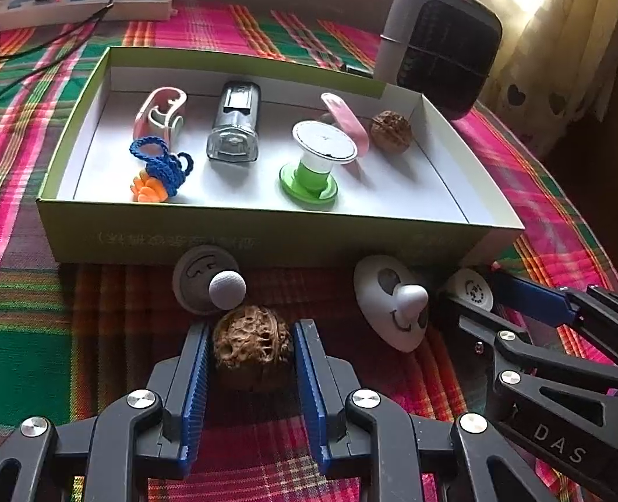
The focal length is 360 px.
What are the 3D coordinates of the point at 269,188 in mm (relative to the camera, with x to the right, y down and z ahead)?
(-20, -33, 184)

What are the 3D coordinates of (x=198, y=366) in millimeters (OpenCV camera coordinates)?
(-30, 32, 92)

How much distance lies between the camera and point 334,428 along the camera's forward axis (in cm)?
7.4

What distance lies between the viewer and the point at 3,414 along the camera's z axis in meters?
0.078

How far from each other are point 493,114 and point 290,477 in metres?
0.523

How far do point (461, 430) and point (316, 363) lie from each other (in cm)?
4.3

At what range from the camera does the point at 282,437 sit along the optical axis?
11.2cm

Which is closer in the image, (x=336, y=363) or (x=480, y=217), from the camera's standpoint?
(x=336, y=363)

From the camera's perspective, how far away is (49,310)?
0.107 meters

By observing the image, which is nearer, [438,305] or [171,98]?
[438,305]

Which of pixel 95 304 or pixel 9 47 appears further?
pixel 9 47

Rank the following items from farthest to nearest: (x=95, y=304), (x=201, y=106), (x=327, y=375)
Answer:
(x=201, y=106)
(x=95, y=304)
(x=327, y=375)

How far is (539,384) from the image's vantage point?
0.092 metres

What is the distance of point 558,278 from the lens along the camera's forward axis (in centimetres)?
23.8

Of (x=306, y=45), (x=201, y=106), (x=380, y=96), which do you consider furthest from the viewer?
(x=306, y=45)

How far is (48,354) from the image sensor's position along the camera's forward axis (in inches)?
3.86

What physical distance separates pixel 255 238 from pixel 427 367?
0.094m

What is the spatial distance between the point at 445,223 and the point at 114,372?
14.8cm

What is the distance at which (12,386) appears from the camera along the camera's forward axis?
0.279ft

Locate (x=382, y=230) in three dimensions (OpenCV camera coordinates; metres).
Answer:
(0.031, -0.008, 0.148)

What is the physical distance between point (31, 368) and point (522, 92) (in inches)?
35.53

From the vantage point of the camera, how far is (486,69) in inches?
11.43

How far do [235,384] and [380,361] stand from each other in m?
0.065
